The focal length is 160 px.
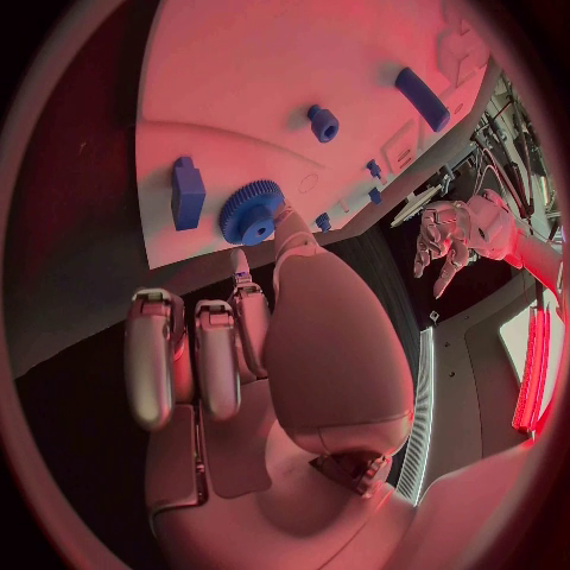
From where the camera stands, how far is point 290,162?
112 millimetres

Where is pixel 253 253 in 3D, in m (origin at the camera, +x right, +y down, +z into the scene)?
(-0.042, -0.038, 0.247)

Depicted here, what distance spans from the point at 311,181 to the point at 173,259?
150 mm

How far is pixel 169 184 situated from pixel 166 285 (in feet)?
0.417

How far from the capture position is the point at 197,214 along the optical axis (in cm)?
7.4

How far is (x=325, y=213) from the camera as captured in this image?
0.236 metres

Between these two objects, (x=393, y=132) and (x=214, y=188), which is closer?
(x=214, y=188)

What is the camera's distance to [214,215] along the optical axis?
12.0 centimetres

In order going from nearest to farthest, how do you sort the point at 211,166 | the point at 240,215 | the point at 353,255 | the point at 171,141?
1. the point at 171,141
2. the point at 211,166
3. the point at 240,215
4. the point at 353,255

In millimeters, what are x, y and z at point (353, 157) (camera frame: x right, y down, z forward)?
(77, -108, 140)

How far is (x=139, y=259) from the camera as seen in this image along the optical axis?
0.104 metres

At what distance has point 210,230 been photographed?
134 millimetres

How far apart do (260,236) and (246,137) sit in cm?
7.6

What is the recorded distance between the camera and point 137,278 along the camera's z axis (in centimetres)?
11.9

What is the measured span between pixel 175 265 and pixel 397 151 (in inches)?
11.32

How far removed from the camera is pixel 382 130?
116mm

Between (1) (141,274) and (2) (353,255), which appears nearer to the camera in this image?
(1) (141,274)

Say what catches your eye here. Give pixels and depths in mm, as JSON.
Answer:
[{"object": "gear", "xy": [249, 210], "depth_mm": 121}]
